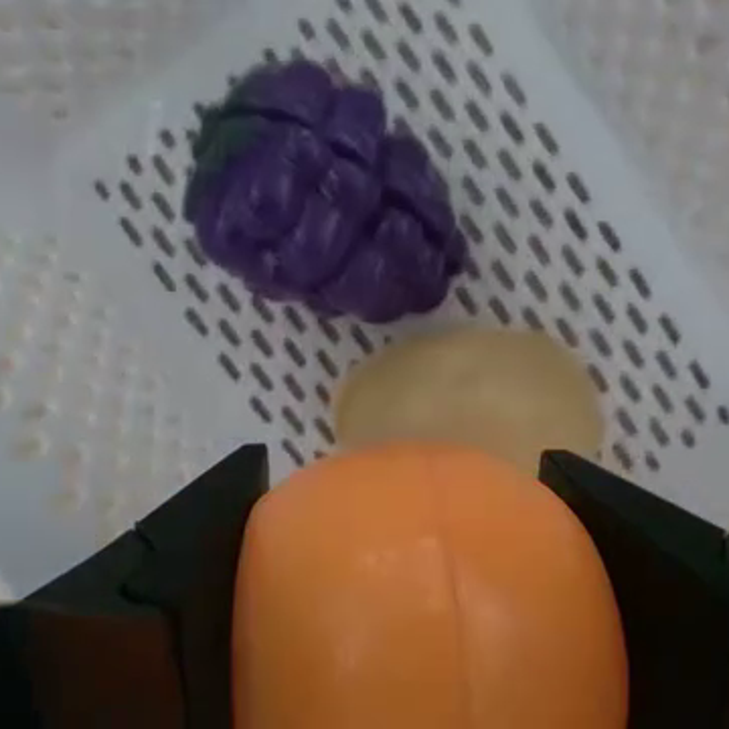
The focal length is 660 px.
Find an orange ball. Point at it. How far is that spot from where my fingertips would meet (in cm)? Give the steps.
Where the fingertips would meet: at (420, 486), depth ≈ 11.0 cm
Orange ball: at (428, 618), depth ≈ 7.1 cm
Forward = object depth − fingertip depth = 7.1 − 11.0 = -3.9 cm
Right of the fingertips ≈ -0.3 cm
Down from the fingertips ≈ 0.8 cm
Straight-line distance = √(forward² + right² + down²) = √((-3.9)² + (-0.3)² + 0.8²) = 4.0 cm
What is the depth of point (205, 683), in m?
0.071
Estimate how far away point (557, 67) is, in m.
0.157
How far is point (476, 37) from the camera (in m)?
0.158
